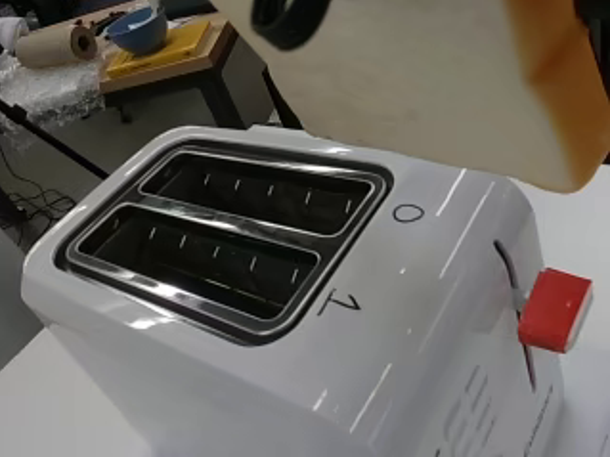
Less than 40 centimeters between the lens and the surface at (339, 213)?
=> Yes.
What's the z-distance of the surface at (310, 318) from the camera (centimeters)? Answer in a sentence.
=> The depth of the surface at (310, 318) is 21.8 centimeters.
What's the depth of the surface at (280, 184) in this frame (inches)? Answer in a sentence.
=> The z-distance from the camera to the surface at (280, 184) is 12.0 inches.
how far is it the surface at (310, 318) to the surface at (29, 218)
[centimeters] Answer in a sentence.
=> The Euclidean distance from the surface at (310, 318) to the surface at (29, 218) measures 213.6 centimeters.
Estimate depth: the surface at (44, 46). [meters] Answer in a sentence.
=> The camera sees the surface at (44, 46) at a depth of 1.420 meters.
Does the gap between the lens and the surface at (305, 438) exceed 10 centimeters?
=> Yes.
